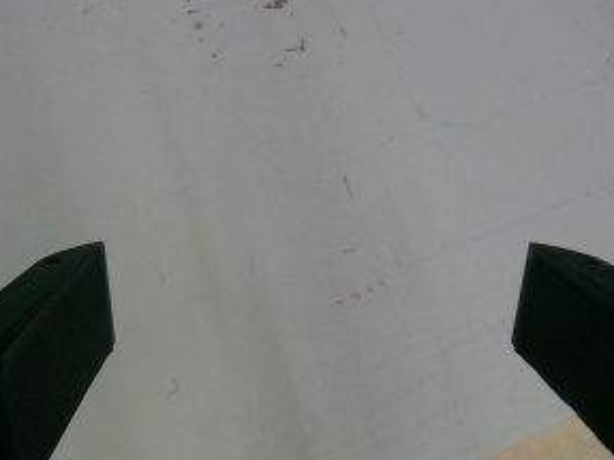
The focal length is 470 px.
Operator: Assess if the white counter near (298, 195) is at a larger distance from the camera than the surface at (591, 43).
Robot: no
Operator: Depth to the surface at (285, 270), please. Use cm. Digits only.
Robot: 27.4
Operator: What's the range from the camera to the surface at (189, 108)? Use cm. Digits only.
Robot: 28.1
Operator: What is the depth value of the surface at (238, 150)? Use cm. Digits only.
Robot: 28.2
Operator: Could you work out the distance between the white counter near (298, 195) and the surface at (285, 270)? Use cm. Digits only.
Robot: 4.7
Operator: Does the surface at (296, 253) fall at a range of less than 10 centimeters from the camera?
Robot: no
